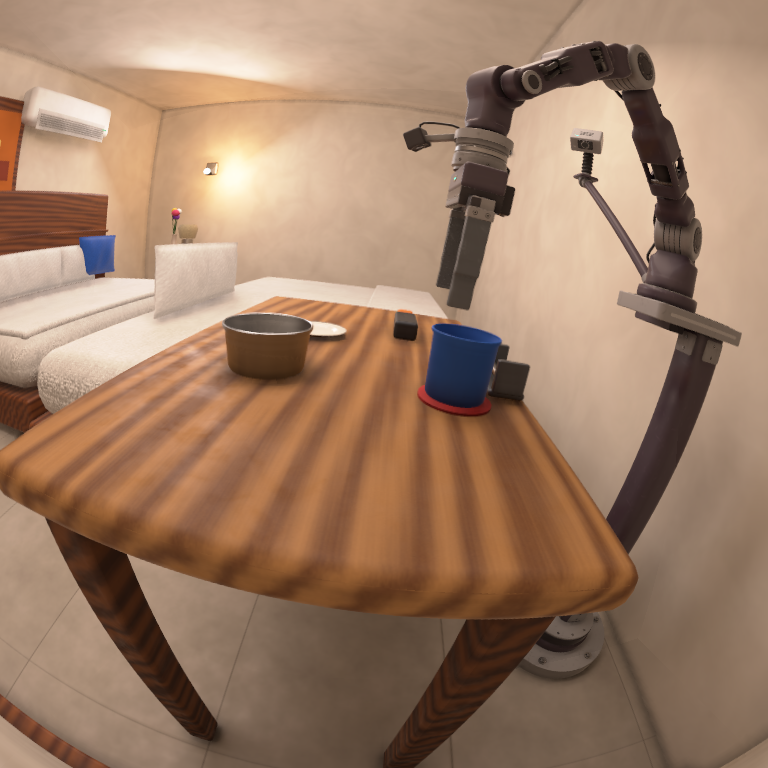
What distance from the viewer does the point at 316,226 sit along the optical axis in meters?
4.370

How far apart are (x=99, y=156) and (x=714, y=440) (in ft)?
18.112

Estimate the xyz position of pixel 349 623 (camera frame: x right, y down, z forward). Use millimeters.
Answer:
(-98, 681, 918)

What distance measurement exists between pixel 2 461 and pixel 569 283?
203.8cm

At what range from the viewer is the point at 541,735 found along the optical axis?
58.7 centimetres

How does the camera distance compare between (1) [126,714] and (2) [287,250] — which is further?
(2) [287,250]

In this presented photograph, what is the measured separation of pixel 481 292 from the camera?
11.525 ft

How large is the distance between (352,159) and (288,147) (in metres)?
0.850

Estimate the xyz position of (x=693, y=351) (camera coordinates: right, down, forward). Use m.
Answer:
(0.617, -0.065, 0.570)

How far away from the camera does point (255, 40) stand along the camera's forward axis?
2.203 metres

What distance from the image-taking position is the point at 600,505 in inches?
46.95

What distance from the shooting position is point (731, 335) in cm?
50.6

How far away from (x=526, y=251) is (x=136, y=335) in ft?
7.746

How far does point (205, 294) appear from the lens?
1977mm

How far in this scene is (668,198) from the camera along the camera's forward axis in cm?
45.9

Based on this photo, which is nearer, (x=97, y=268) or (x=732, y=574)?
(x=732, y=574)

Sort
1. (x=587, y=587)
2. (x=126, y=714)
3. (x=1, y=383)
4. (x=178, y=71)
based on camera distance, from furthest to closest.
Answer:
1. (x=178, y=71)
2. (x=1, y=383)
3. (x=126, y=714)
4. (x=587, y=587)

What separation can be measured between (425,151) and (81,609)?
500.5 cm

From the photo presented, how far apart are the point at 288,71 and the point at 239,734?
4772 mm

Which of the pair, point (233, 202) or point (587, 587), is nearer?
point (587, 587)

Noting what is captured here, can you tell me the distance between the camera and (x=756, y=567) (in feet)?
1.526

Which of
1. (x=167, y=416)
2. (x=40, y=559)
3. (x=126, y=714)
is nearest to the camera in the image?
(x=167, y=416)

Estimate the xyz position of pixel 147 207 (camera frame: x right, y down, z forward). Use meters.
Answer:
(-3.379, -2.522, 4.226)
